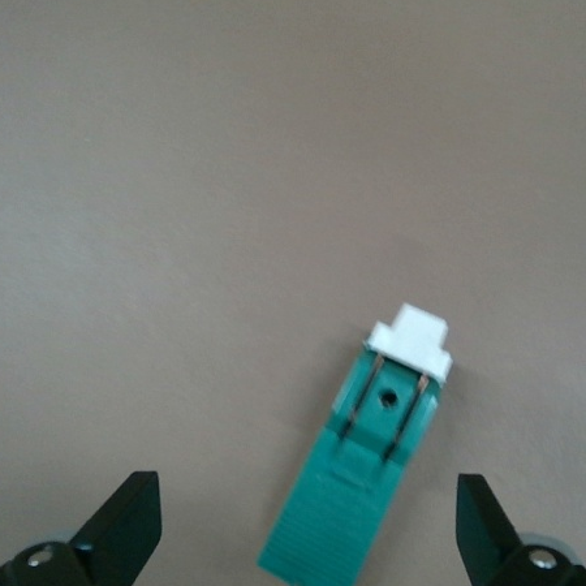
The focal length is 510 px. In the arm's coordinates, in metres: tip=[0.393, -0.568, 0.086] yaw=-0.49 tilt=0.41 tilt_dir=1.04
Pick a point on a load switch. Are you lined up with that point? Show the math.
Load switch: at (361, 486)
Where the gripper would land: (315, 495)
Gap right in the image: about 0.021 m
Gap up in the image: about 0.003 m
Image right, in the arm's axes = (cos(yaw), sin(yaw)) = (cos(-0.49), sin(-0.49)) = (0.882, -0.471)
Image up, in the arm's axes = (-sin(yaw), cos(yaw)) = (0.471, 0.882)
Move = gap right * image right + gap up * image up = 0.021 * (0.882, -0.471) + 0.003 * (0.471, 0.882) = (0.020, -0.007) m
New position = tip + move = (0.393, -0.568) + (0.020, -0.007) = (0.413, -0.575) m
Distance to move = sqrt(0.020^2 + (-0.007)^2) = 0.021 m
Lined up (within 0.02 m)? 0.021 >= 0.02, so no
